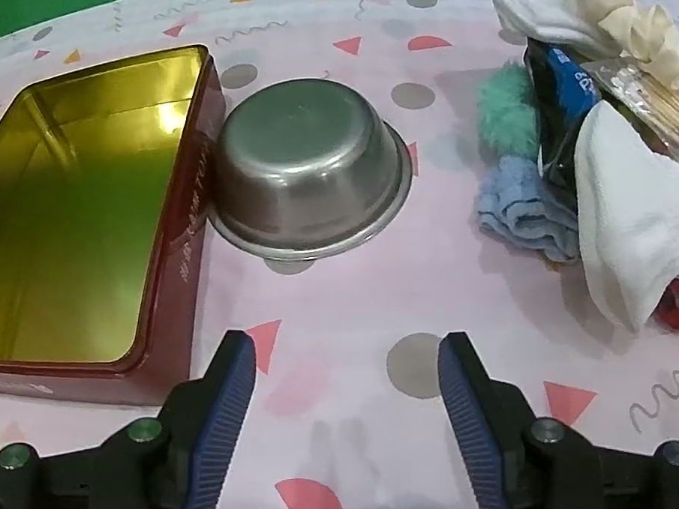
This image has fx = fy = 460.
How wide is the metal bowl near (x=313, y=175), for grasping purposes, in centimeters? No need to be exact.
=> 12 cm
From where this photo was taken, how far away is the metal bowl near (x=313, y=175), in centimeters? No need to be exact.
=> 24 cm
